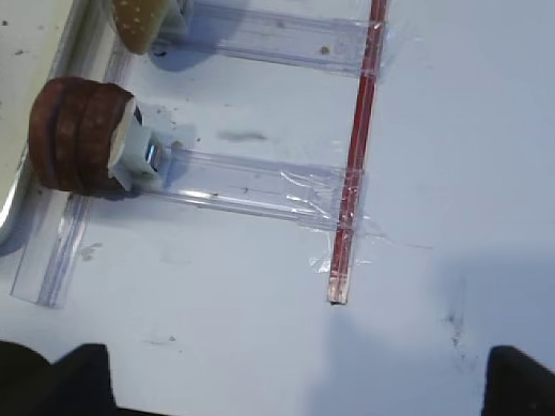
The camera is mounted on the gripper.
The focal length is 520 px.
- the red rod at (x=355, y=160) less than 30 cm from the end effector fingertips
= Yep.
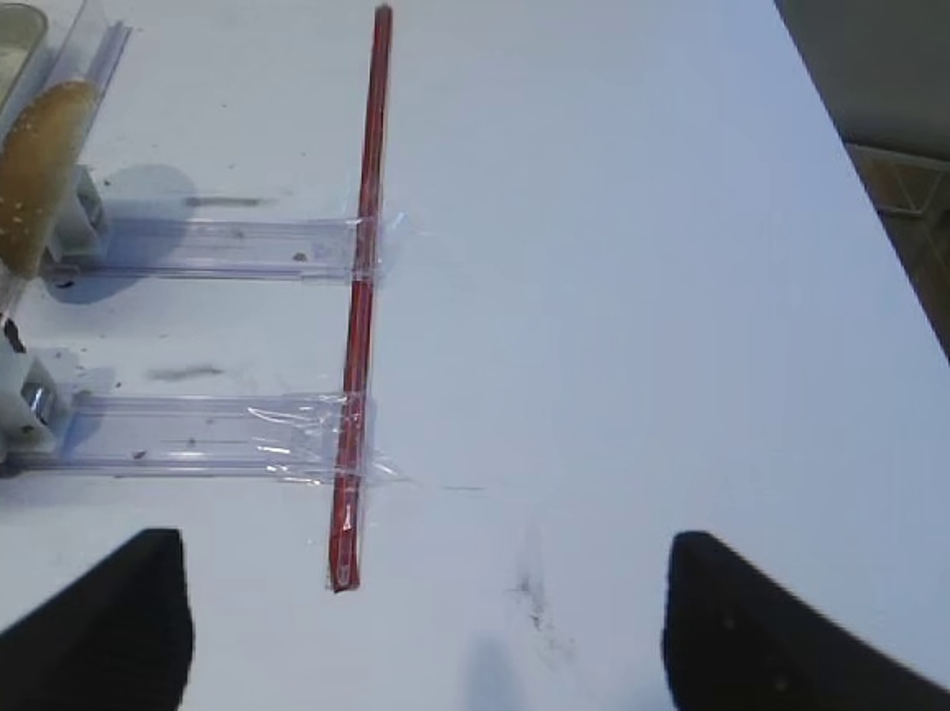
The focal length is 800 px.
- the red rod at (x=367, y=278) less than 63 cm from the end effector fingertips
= Yep.
